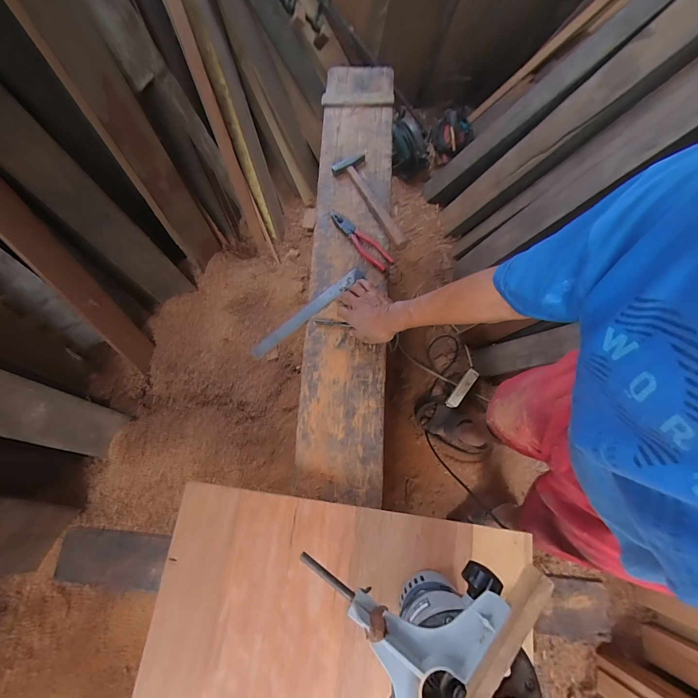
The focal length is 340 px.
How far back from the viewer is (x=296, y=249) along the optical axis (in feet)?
4.25

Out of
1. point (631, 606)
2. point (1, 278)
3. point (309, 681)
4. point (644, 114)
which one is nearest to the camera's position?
point (309, 681)

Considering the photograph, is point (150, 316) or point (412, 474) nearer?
point (150, 316)

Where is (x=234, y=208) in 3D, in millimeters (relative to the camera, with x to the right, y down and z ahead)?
(-405, -497, 1201)

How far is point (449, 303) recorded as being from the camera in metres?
0.53

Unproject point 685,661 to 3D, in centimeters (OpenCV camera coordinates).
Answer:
(104.0, 96.8, 104.9)

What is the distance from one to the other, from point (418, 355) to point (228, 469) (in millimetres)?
822

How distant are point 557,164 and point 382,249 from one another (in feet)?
2.40

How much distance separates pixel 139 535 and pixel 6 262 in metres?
0.58

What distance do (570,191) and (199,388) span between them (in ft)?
3.90

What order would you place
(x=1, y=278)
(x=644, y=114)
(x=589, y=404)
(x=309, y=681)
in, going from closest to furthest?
(x=589, y=404) < (x=309, y=681) < (x=1, y=278) < (x=644, y=114)

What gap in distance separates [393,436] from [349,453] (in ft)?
2.08

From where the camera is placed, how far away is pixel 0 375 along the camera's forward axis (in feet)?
1.98

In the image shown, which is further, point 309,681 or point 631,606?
point 631,606

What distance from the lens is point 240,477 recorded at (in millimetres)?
859

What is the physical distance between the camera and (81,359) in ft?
2.65

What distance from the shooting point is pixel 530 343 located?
1.15m

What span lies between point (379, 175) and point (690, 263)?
78.7cm

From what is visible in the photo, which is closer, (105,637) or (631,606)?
(105,637)

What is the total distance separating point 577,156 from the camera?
1.00 m

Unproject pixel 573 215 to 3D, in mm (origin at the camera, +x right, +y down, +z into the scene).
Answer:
(631, -375, 953)

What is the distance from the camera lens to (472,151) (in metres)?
1.32

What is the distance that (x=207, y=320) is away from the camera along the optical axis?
3.531ft
